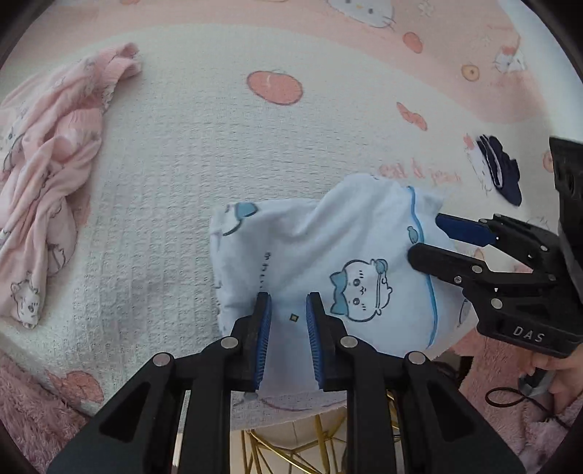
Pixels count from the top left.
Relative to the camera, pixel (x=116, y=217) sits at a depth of 121mm.
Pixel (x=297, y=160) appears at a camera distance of 166mm.
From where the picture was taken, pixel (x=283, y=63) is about 191mm away.
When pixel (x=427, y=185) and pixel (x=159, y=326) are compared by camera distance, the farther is pixel (x=427, y=185).
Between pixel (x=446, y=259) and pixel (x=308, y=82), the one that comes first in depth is pixel (x=446, y=259).
